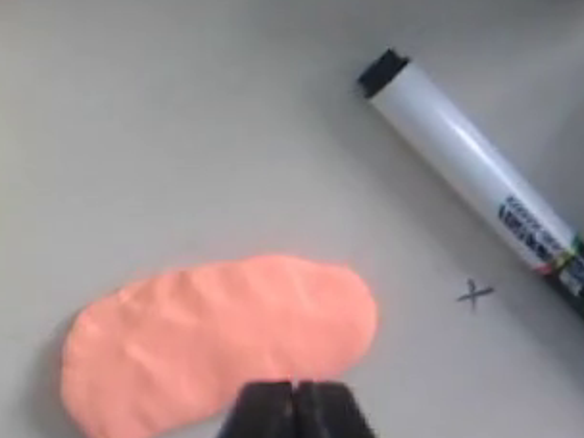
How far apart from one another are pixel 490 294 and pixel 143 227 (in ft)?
0.32

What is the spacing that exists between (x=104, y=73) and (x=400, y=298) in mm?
100

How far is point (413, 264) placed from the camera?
260mm

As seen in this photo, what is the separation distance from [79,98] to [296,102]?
0.06 m

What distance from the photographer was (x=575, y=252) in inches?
9.82

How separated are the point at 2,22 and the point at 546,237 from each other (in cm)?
15.3

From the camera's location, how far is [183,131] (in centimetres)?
25.3

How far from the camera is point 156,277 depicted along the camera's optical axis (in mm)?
253

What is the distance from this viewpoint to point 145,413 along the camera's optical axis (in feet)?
0.81

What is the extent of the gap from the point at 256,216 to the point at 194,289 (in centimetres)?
2.6

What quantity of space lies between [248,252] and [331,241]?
0.075 feet

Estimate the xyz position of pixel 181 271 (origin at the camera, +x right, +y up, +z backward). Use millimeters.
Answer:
(-30, -14, -253)

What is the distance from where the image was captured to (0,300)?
252 mm

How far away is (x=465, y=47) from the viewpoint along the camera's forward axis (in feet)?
0.84

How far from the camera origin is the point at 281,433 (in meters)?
0.10

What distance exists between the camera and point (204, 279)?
25.0cm

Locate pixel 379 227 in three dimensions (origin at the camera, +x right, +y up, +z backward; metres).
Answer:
(0.024, -0.002, -0.259)

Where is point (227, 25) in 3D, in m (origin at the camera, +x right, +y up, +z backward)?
(-0.017, 0.052, -0.251)
